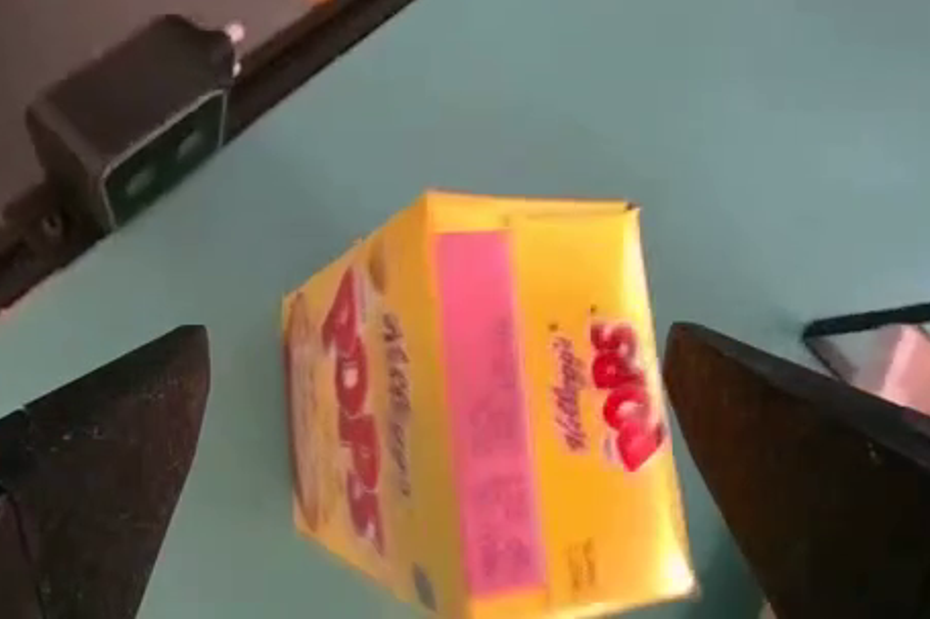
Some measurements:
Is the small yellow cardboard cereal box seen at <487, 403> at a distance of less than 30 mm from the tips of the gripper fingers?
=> Yep.
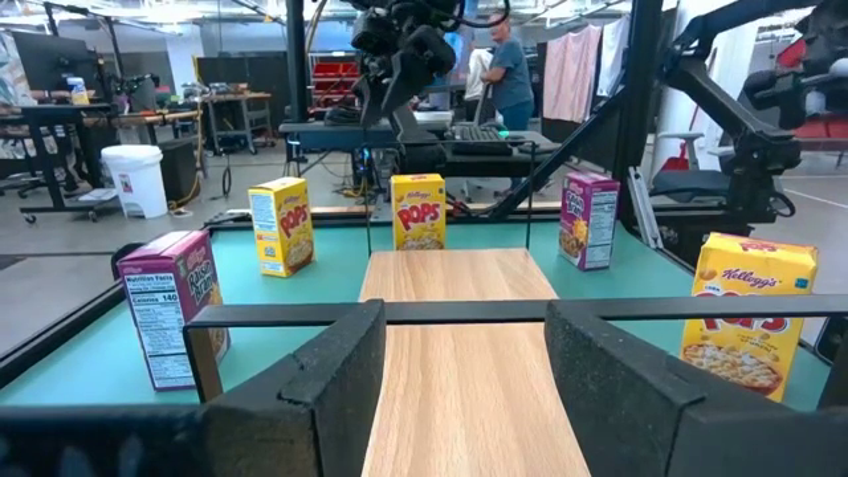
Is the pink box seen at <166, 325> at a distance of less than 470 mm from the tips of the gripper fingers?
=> Yep.
